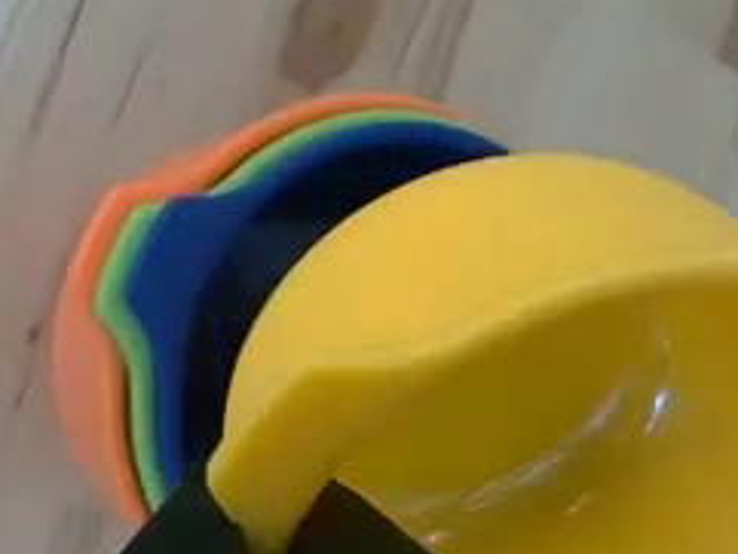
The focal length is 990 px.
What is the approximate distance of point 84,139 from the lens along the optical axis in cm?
17.9

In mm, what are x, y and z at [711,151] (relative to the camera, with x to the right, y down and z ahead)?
(81, -30, 264)

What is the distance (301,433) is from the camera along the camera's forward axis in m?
0.088

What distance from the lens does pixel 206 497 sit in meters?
0.091

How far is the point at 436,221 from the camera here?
10.9cm

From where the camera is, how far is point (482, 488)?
137 mm

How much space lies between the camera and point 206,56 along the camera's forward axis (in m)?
0.191

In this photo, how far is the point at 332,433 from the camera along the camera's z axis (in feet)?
0.291

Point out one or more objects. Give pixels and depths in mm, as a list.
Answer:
- yellow cup [626,451]: 137 mm

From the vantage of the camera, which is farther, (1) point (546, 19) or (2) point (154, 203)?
(1) point (546, 19)

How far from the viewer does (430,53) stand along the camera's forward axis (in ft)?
0.718

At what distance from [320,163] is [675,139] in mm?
142

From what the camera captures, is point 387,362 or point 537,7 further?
point 537,7

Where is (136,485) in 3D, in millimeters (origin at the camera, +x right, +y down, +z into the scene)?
(-32, 28, 131)

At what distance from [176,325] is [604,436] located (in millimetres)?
58

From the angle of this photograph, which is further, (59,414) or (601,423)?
(59,414)

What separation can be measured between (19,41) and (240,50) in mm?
44
